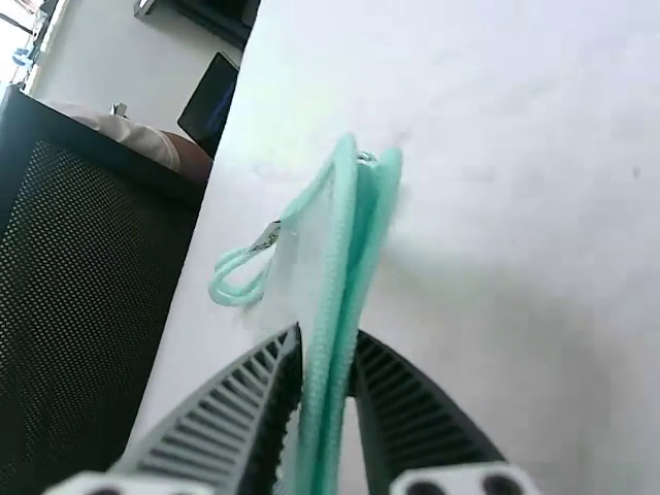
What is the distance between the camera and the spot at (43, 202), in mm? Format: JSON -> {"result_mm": 393}
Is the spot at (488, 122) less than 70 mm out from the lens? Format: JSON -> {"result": false}
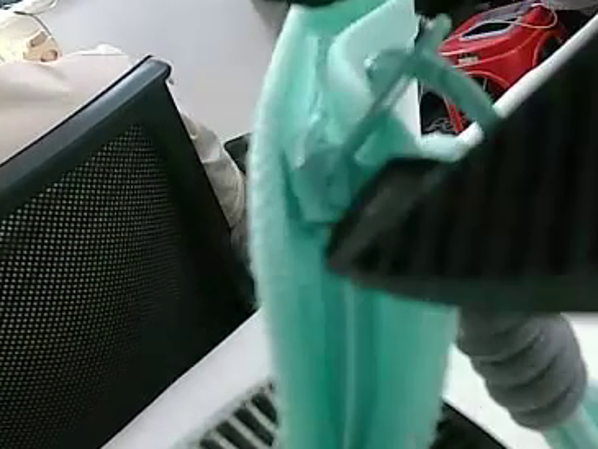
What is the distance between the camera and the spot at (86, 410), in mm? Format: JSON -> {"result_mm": 533}
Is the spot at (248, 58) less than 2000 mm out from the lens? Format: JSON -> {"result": false}
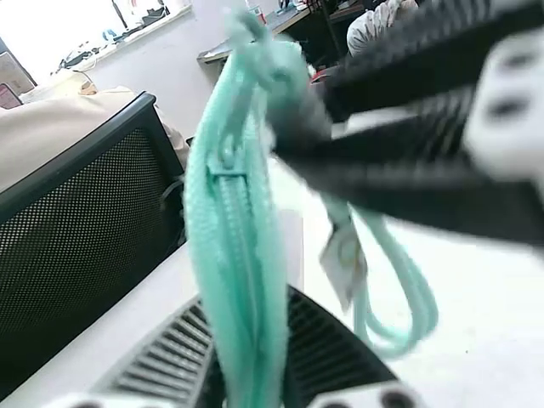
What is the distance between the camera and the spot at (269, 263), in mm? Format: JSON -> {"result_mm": 92}
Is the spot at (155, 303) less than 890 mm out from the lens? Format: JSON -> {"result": true}
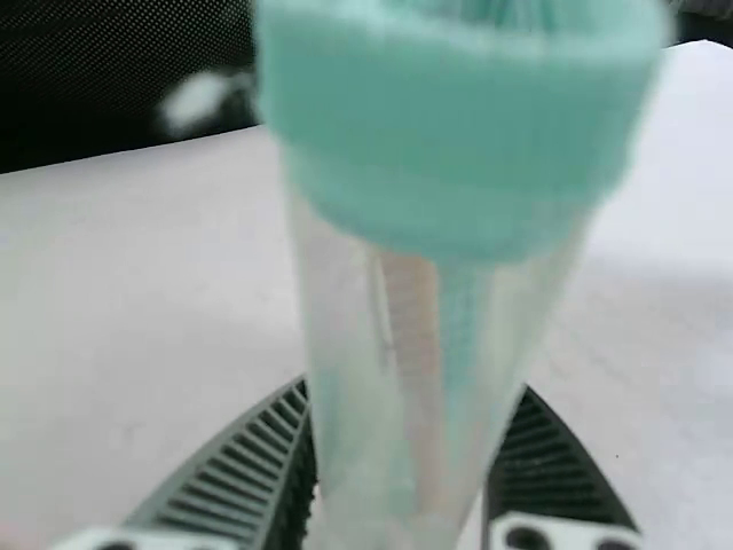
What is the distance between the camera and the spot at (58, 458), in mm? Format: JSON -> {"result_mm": 240}
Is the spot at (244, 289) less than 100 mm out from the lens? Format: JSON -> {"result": false}
